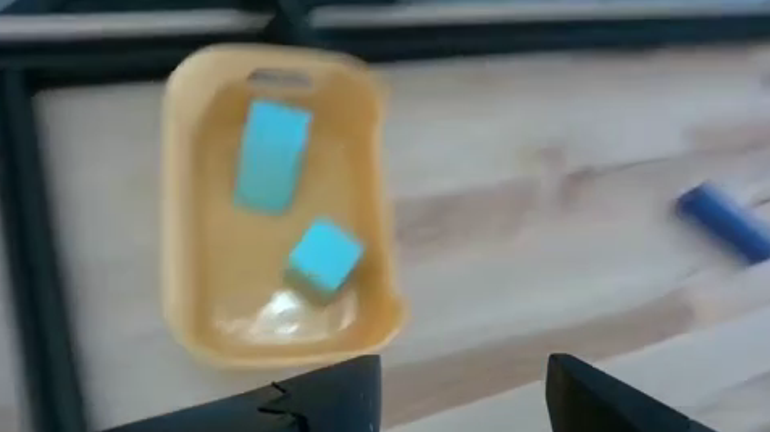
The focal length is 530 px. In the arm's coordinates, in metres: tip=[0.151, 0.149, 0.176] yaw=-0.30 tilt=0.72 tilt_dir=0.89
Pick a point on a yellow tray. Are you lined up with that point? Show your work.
Yellow tray: at (186, 203)
Going straight down, the gripper lands at: (327, 427)
Offset right in the picture ≈ -0.080 m
Offset up in the picture ≈ 0.102 m
Picture right, in the arm's axes = (cos(yaw), sin(yaw)) = (cos(-0.30), sin(-0.30)) = (0.955, -0.296)
Picture up, in the arm's axes = (-sin(yaw), cos(yaw)) = (0.296, 0.955)
Move = offset right · picture right + offset up · picture up = -0.080 · (0.955, -0.296) + 0.102 · (0.296, 0.955) = (-0.046, 0.121) m
New position = tip + move = (0.151, 0.149) + (-0.046, 0.121) = (0.105, 0.270) m
Length of the move = √((-0.046)² + 0.121²) = 0.129 m
Lined up (within 0.02 m)? 0.129 ≥ 0.02, so no
